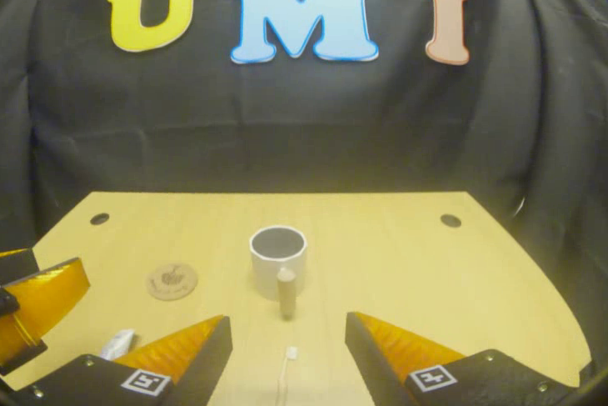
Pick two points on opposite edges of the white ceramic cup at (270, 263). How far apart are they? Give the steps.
Physical size ≈ 7.0 cm
Endpoints: (252, 266), (305, 258)
Apparent size = √((305 - 252)² + (266 - 258)²) = 54 px
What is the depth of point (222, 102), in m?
0.612
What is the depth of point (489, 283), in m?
0.354
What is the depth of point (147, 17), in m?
0.490
